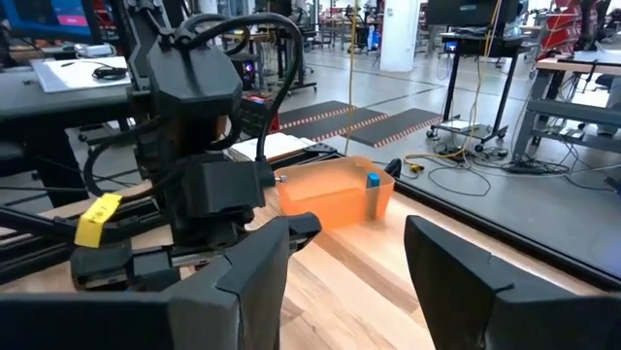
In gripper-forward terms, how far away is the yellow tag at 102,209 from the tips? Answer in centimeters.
8.2cm

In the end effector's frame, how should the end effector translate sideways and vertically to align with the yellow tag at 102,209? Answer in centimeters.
left by 14.6cm and down by 3.4cm

